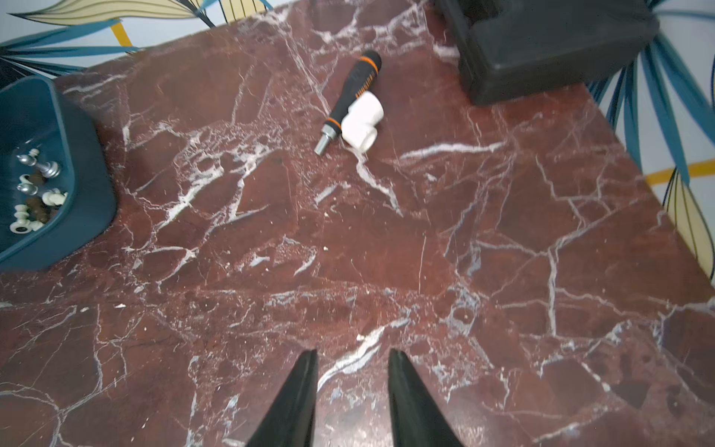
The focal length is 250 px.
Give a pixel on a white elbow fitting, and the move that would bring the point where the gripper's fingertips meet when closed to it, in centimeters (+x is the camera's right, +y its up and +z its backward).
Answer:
[362, 121], offset (1.4, 16.4, -21.7)

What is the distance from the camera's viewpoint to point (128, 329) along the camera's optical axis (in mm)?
305

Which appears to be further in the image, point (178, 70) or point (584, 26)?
point (178, 70)

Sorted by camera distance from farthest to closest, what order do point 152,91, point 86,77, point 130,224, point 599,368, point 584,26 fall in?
point 86,77 → point 152,91 → point 130,224 → point 584,26 → point 599,368

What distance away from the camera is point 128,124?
39.7 centimetres

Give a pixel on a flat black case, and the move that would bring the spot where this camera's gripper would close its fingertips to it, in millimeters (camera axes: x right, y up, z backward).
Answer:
[549,43], offset (216, 230, -178)

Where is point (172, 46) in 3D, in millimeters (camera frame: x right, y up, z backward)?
(-308, 281, -436)

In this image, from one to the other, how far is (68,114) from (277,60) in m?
0.293

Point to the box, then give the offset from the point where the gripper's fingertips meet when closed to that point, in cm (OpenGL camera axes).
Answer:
(89, 174), offset (-33.6, 10.5, -22.7)

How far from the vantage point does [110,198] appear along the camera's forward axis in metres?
0.340

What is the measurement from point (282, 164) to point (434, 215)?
0.689 ft

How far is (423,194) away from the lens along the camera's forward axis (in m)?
0.311

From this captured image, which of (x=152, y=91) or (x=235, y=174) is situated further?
(x=152, y=91)

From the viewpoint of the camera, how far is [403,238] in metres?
0.298

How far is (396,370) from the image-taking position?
8.5cm

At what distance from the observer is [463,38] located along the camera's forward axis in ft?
1.033

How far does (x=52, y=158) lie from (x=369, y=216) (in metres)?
0.499

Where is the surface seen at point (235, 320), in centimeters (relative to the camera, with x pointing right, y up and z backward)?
(-13.4, -10.9, -29.4)

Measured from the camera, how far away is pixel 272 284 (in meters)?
0.301

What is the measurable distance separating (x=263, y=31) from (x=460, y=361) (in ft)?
1.726
